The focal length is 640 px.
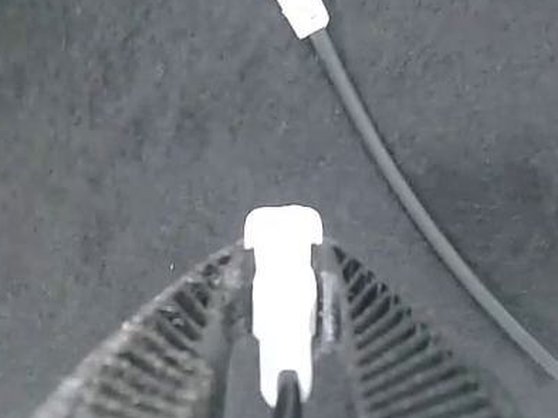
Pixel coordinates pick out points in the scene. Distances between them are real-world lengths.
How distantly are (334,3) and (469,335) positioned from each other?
0.12 m

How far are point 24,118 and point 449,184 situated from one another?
0.435 feet

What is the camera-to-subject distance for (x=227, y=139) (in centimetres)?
20.0

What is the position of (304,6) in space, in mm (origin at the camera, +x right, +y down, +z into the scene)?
(7, -59, 184)

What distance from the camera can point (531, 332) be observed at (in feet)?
0.69

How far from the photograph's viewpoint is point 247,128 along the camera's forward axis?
19.9cm

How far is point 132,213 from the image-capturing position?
0.21 m

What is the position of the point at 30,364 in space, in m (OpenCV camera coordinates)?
(-0.081, 0.051, 0.220)

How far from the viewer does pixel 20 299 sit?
216 mm

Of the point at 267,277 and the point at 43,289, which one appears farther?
the point at 43,289

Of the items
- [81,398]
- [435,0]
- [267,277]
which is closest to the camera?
[81,398]

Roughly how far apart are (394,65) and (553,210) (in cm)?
7.0

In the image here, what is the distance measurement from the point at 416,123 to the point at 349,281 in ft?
0.30

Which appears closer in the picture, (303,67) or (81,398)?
(81,398)

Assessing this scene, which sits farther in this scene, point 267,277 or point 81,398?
point 267,277

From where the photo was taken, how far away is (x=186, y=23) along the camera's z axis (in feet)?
0.63

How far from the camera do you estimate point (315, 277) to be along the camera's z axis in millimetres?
125

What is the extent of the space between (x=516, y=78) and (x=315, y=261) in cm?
10.4

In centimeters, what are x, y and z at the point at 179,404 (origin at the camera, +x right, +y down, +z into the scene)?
(-1.4, 2.7, 9.2)

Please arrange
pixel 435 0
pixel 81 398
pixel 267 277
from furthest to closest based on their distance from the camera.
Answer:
pixel 435 0, pixel 267 277, pixel 81 398

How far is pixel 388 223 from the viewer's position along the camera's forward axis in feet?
0.67

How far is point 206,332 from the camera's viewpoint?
0.11m
